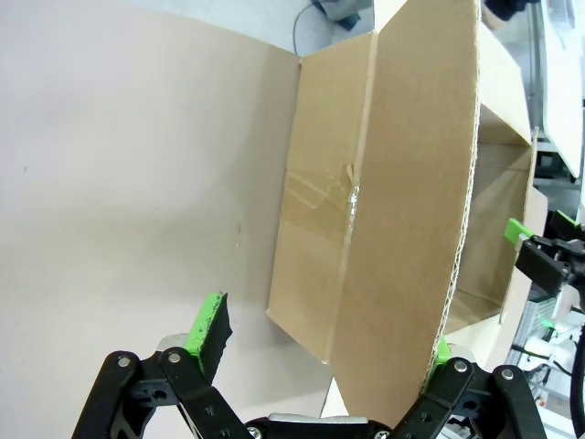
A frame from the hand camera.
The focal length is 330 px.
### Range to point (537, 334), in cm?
about 147.1 centimetres

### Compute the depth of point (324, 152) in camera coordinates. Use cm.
about 26.0 centimetres

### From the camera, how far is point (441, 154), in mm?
about 132 millimetres

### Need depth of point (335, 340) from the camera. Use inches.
about 8.9 inches

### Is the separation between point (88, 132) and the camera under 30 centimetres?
yes

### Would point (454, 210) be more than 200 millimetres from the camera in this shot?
no

